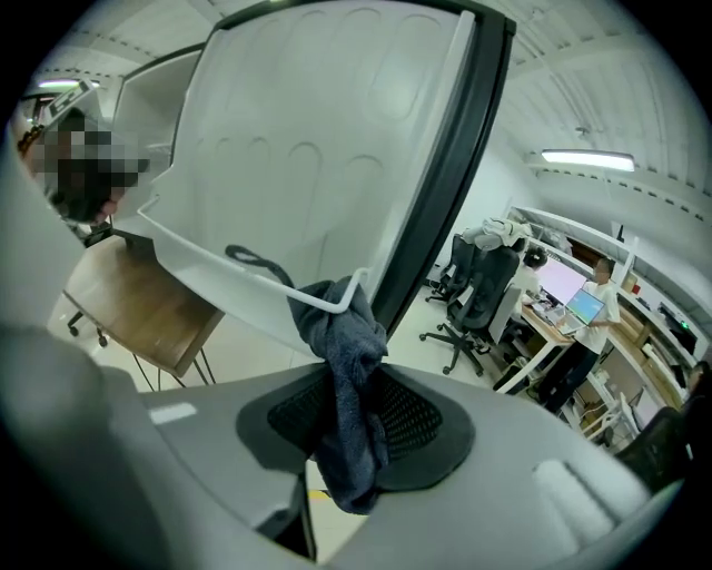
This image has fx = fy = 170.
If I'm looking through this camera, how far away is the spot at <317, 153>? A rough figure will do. 5 inches
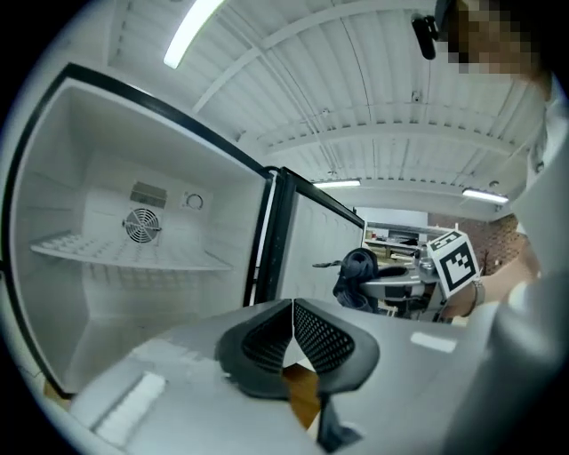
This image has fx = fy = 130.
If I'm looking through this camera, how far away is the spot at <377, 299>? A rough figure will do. 7 inches
